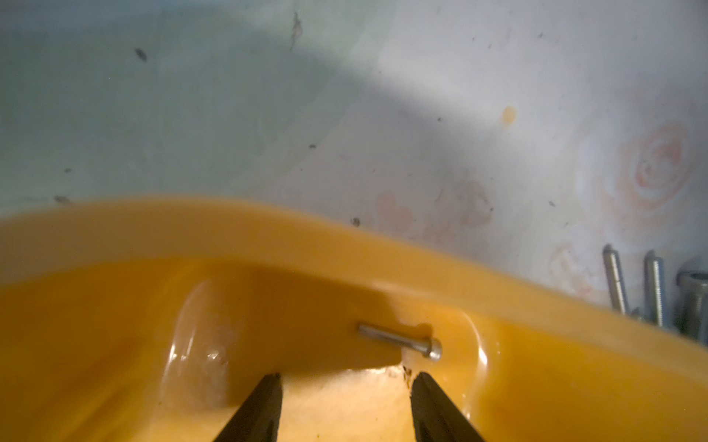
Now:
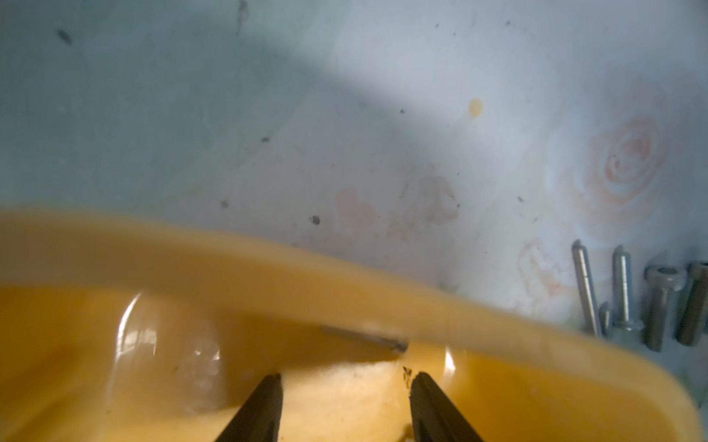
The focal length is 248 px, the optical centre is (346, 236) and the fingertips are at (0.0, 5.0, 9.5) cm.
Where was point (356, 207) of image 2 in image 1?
[394, 210]
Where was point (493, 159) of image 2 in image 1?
[525, 164]
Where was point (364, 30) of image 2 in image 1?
[406, 44]
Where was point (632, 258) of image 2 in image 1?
[665, 263]
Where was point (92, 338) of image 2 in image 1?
[148, 332]
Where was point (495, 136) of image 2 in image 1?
[528, 142]
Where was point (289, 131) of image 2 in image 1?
[334, 138]
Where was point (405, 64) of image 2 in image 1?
[443, 74]
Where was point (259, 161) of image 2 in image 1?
[305, 166]
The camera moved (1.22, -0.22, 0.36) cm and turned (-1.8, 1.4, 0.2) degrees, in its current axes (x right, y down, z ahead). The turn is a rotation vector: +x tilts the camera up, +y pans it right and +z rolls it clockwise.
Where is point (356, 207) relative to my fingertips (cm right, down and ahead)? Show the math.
Match in image 1: (394, 210)
Lens distortion: small
With the camera's turn undone = (394, 210) rotated by (1.8, -1.4, -0.2) degrees = (388, 202)
Disparity in x = 388 − 356 = 32 px
Pixels from centre = 388 − 346 = 42 px
Depth = (focal length × move right − pixels from centre × move ahead) / disparity = (248 × 1.22 − 42 × 0.36) / 32 = (302.56 − 15.12) / 32 = 287.44 / 32 = 9.0 cm
Right of the camera = (x − centre x) × depth / focal length = (356 − 346) × 9.0 / 248 = 0.4 cm
Down from the camera = (y − centre y) × depth / focal length = (207 − 236) × 9.0 / 248 = -1.1 cm
Offset = (right, down, depth) − fingertips = (0.4, -1.1, 9.0) − (0.0, 5.0, 9.5) = (0.4, -6.1, -0.5) cm
Between the fingers? no
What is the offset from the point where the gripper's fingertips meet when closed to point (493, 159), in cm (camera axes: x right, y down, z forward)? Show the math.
Match in image 1: (525, 164)
Lens distortion: small
With the camera's turn undone = (525, 164) rotated by (1.8, -1.4, -0.2) degrees = (517, 156)
Disparity in x = 517 − 493 = 24 px
Pixels from centre = 517 − 346 = 171 px
Depth = (focal length × move right − pixels from centre × move ahead) / disparity = (248 × 1.22 − 171 × 0.36) / 24 = (302.56 − 61.56) / 24 = 241 / 24 = 10.0 cm
Right of the camera ≈ 5.9 cm
Down from the camera ≈ -2.9 cm
Offset = (right, down, depth) − fingertips = (5.9, -2.9, 10.0) − (0.0, 5.0, 9.5) = (5.9, -7.9, 0.5) cm
Between the fingers? no
